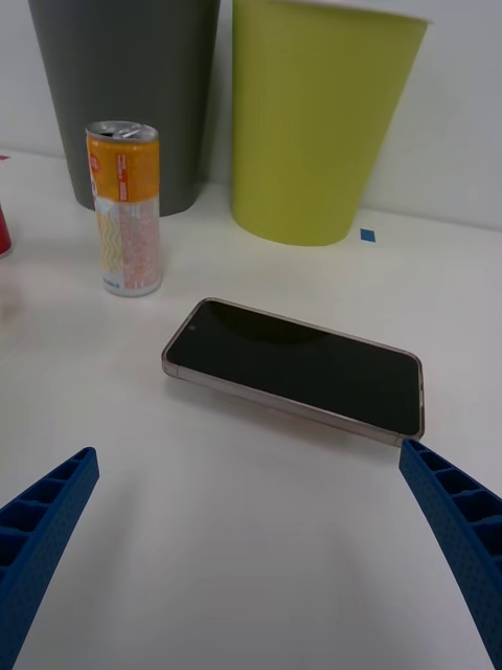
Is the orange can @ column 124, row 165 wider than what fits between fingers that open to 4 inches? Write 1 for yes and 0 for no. 0
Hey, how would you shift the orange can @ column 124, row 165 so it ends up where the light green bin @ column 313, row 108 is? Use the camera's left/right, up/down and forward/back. Right 5.9 inches, up 3.8 inches, forward 3.9 inches.
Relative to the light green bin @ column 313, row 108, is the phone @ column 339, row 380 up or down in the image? Down.
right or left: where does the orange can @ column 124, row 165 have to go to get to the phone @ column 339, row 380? Right.
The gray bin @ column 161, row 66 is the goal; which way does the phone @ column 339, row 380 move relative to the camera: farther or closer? Farther.
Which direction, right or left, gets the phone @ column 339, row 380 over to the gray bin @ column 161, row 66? Left.
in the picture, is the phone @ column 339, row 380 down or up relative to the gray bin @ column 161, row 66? Down.
